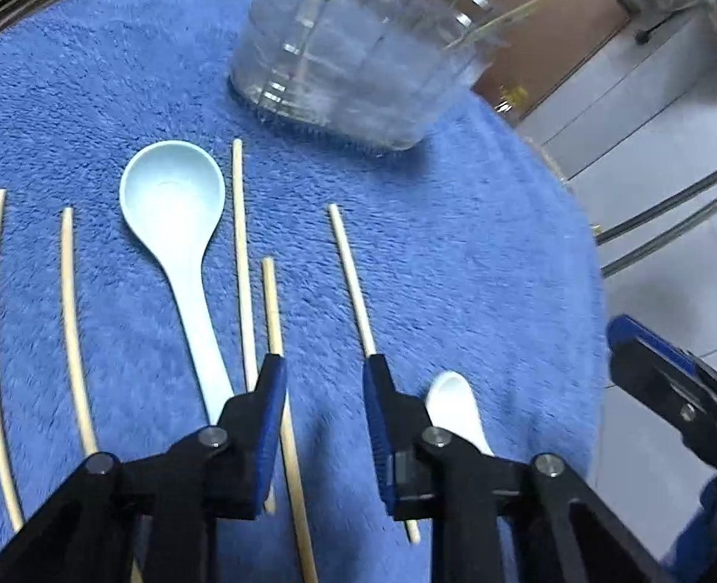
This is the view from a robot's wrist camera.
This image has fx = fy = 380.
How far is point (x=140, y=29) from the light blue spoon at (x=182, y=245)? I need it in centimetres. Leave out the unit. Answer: 19.4
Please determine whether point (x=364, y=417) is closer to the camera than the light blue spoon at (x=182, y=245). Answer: no
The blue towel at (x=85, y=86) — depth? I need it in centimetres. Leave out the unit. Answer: 16.3
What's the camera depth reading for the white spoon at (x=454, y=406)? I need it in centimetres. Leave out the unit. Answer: 19.8
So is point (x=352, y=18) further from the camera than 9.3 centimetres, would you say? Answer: yes
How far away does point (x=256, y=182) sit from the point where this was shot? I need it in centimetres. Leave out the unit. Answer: 20.1
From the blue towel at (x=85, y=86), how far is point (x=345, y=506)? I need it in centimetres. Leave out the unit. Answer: 28.2
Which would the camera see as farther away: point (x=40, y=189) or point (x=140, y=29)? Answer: point (x=140, y=29)
